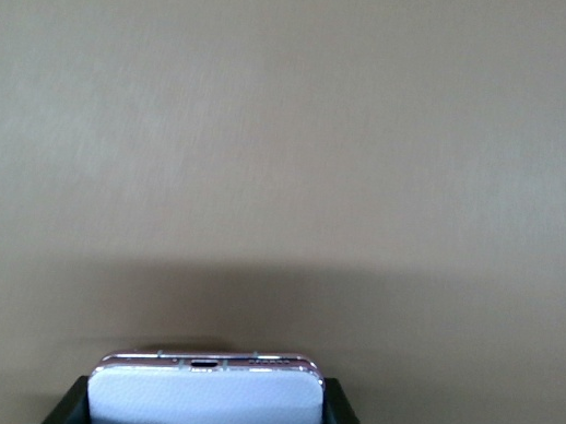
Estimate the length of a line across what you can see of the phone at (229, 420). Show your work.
Real size: about 7.2 cm
Opposite edges: (91, 420), (321, 420)
Size in pixels = 321 - 91 = 230 px
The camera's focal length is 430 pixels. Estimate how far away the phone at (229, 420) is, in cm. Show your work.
Distance from the camera = focal length * real size / size in pixels = 430 * 7.2 / 230 = 13.5 cm
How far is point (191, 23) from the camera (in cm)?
16.1
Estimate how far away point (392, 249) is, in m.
0.173
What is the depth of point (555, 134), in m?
0.177
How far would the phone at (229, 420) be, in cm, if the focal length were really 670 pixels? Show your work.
Distance from the camera = focal length * real size / size in pixels = 670 * 7.2 / 230 = 21.0 cm
